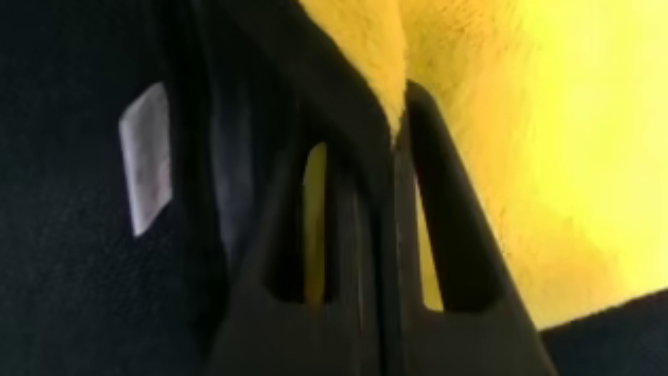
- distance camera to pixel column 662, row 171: 6.9 in
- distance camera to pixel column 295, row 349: 3.4 in
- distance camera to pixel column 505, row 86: 6.0 in
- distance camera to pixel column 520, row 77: 6.0 in
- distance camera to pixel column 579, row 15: 6.0 in
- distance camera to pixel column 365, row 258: 3.9 in
